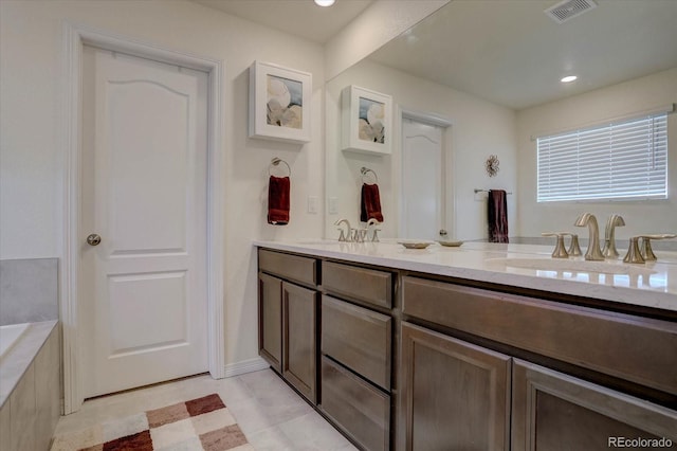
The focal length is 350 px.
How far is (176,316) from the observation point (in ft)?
7.20

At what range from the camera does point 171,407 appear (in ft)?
6.13

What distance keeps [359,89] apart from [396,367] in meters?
1.83

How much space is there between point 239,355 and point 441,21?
2281mm

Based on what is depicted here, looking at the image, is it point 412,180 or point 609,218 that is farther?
point 412,180

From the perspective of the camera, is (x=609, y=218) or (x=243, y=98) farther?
(x=243, y=98)

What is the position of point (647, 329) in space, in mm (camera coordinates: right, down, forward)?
(565, 190, 643)

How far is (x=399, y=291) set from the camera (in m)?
1.19

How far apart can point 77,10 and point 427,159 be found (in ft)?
6.58

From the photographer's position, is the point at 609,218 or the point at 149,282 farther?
the point at 149,282

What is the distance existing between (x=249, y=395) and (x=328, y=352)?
2.48 ft

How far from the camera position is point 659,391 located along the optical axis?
0.64 metres

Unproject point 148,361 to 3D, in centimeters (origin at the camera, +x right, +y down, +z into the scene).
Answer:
(-114, 82, 211)

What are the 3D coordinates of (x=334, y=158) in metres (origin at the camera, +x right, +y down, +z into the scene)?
(-0.03, -0.49, 2.56)

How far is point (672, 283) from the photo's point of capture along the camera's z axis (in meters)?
0.71

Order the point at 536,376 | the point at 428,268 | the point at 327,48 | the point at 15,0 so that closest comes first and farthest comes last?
the point at 536,376 < the point at 428,268 < the point at 15,0 < the point at 327,48

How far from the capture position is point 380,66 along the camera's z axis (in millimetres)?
2193

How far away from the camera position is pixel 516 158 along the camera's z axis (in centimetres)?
149

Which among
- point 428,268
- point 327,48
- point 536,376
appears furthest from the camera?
point 327,48

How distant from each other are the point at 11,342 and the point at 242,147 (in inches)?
58.8

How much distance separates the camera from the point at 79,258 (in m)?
1.89

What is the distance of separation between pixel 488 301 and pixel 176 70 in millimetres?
2200

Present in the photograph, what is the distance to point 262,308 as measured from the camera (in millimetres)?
2297
